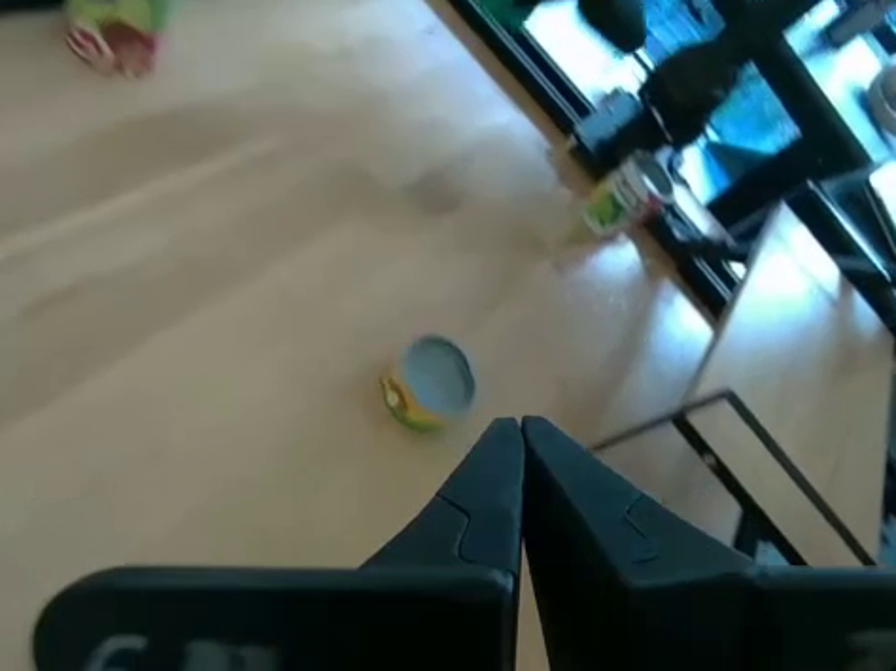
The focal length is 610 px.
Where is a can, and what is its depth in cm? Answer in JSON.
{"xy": [426, 380], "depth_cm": 44.0}
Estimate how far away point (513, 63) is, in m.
0.755
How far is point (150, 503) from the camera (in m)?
0.335
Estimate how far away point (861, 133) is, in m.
1.005
